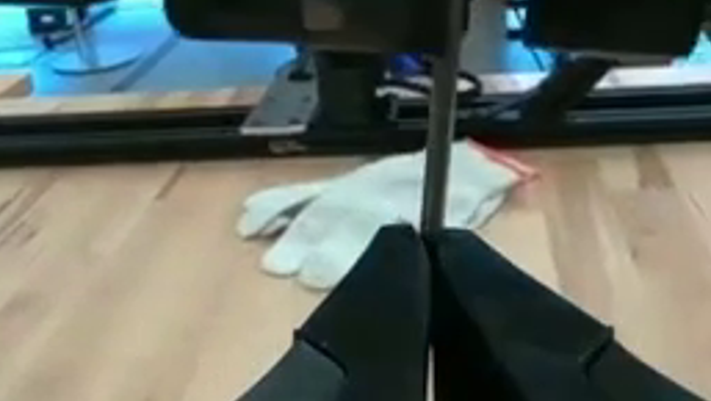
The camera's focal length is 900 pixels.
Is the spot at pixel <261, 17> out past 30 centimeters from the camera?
No.
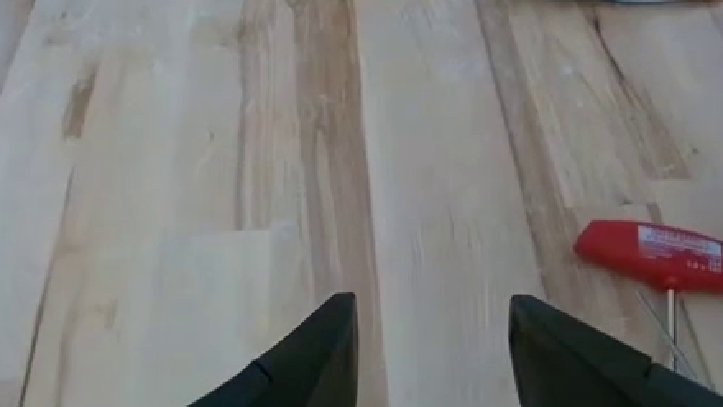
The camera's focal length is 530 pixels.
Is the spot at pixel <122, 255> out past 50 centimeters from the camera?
No.
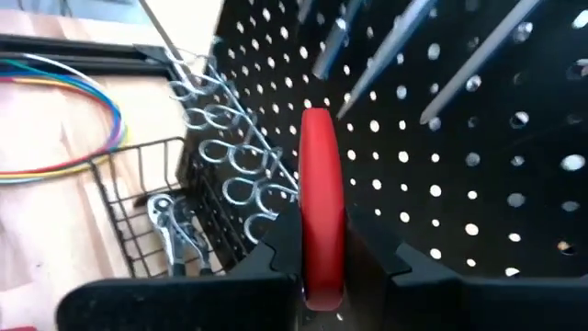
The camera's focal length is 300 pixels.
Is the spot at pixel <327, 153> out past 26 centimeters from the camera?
No.
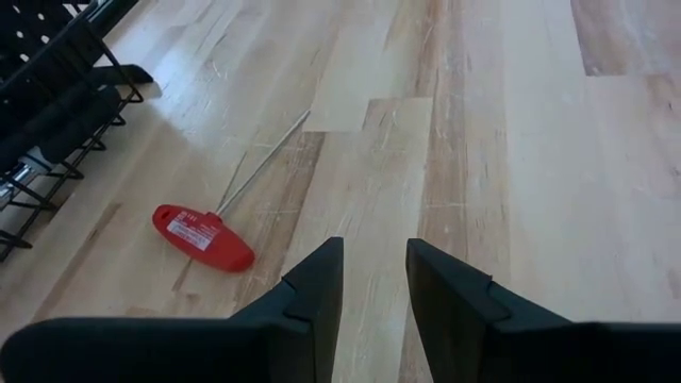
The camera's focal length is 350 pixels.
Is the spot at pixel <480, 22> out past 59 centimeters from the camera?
No.
